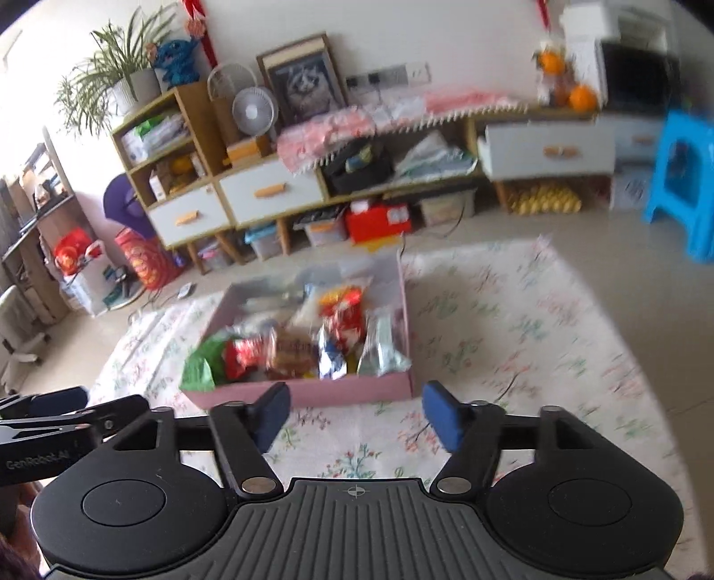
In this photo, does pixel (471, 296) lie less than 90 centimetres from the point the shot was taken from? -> yes
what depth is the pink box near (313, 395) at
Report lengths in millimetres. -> Roughly 300 millimetres from the viewpoint.
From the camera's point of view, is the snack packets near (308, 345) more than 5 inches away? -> yes
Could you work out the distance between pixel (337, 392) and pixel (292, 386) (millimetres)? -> 41 millimetres
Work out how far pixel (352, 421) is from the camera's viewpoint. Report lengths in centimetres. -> Maybe 29.4 centimetres.
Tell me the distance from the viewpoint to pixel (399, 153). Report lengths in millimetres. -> It's roughly 1056 millimetres from the lens.
